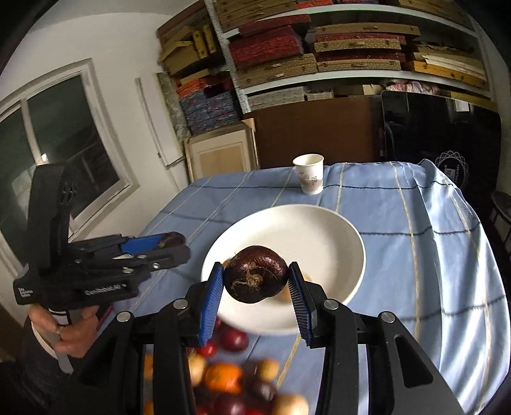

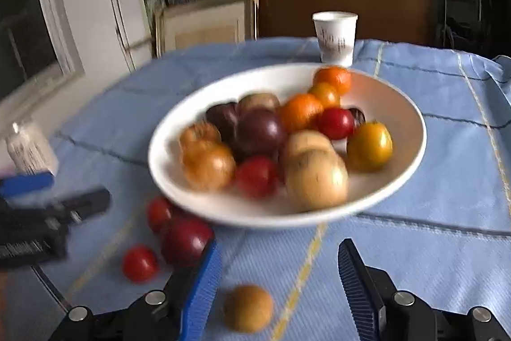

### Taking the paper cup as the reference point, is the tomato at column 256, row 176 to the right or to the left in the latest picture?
left

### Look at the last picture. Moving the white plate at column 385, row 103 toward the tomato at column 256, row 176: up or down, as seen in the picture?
down

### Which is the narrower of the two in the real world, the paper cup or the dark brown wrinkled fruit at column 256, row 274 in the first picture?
dark brown wrinkled fruit

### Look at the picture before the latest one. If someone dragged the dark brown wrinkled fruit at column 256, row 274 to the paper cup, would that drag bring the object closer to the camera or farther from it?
farther

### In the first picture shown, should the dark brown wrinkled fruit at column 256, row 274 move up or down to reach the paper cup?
up

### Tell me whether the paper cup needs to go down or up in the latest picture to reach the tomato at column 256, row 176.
down

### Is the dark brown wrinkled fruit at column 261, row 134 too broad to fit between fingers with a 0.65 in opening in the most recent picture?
Yes.

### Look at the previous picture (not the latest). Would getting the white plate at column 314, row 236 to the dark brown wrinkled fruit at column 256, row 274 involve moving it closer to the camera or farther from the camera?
closer

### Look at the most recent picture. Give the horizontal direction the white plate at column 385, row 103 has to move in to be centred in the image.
left

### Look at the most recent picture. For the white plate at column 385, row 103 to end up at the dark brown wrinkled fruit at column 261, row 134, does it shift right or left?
left

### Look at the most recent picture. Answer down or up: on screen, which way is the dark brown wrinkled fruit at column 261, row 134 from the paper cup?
down

